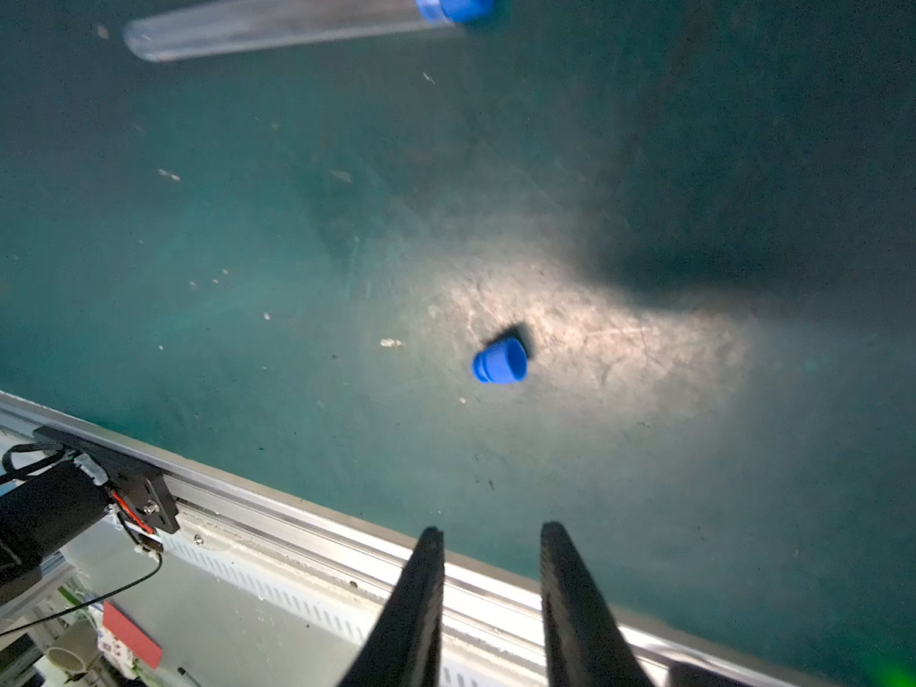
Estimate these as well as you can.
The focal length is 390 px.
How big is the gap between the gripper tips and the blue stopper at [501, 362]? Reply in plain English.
The blue stopper at [501, 362] is located 7.1 centimetres from the end effector's fingertips.
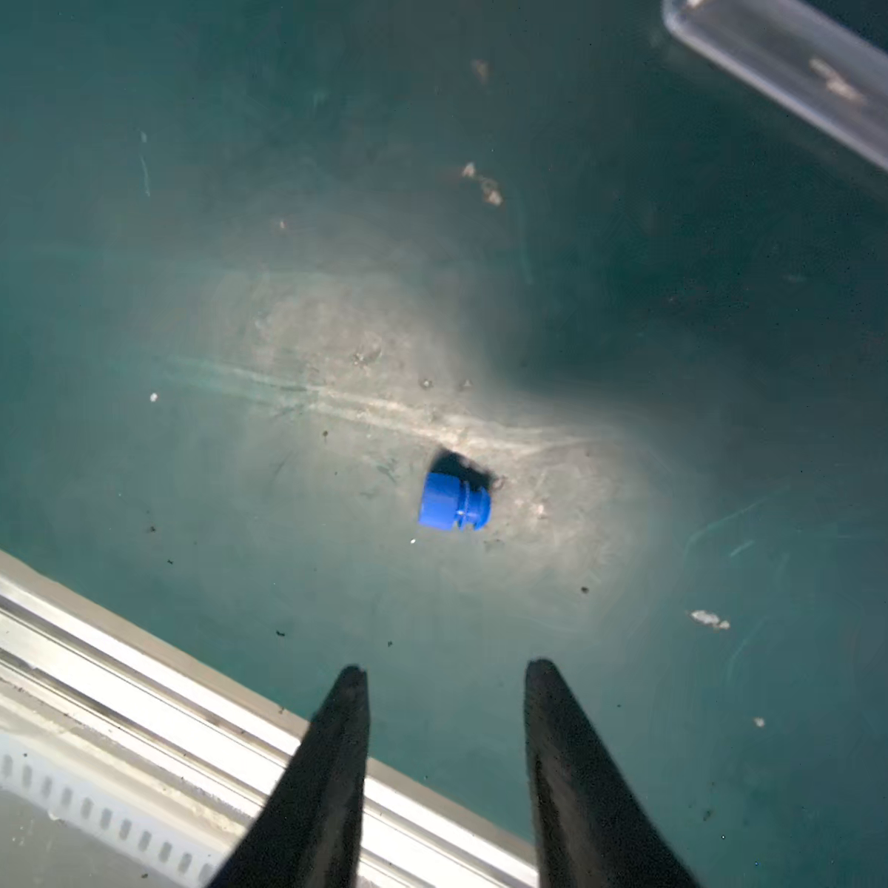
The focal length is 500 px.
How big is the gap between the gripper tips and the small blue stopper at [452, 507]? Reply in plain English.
The small blue stopper at [452, 507] is located 5.7 centimetres from the end effector's fingertips.
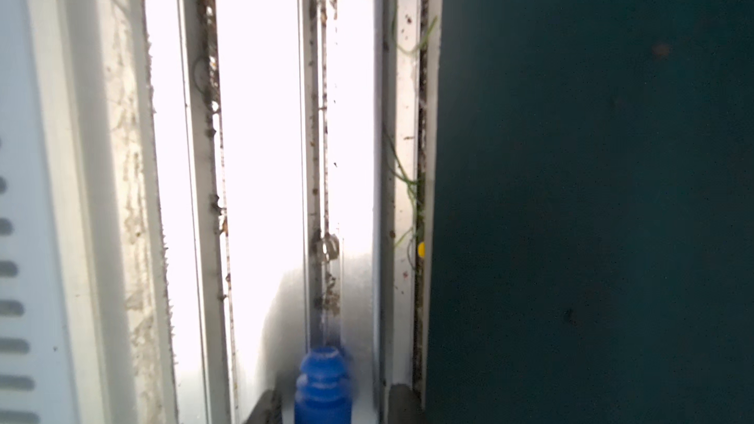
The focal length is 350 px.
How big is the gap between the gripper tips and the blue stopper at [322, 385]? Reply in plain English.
The blue stopper at [322, 385] is located 1.4 centimetres from the end effector's fingertips.
